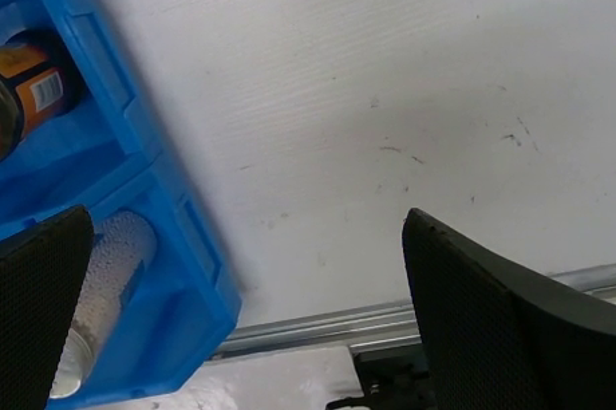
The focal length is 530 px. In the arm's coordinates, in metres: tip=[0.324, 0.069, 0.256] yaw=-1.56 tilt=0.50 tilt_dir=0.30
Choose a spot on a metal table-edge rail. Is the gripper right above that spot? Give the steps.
Metal table-edge rail: at (382, 326)
Going straight down, the gripper lands at: (314, 46)
Error right in the image ≈ 0.072 m
Error up in the image ≈ -0.249 m
Image right, in the arm's axes = (cos(yaw), sin(yaw)) = (cos(-1.56), sin(-1.56)) = (0.011, -1.000)
Image up, in the arm's axes = (-sin(yaw), cos(yaw)) = (1.000, 0.011)
Move = error right · image right + error up · image up = 0.072 · (0.011, -1.000) + (-0.249) · (1.000, 0.011) = (-0.248, -0.075) m
Target = tip + move = (0.324, 0.069) + (-0.248, -0.075) = (0.076, -0.006) m
Length of the move = √((-0.248)² + (-0.075)²) = 0.259 m
Lined up (within 0.02 m)? 0.259 ≥ 0.02, so no
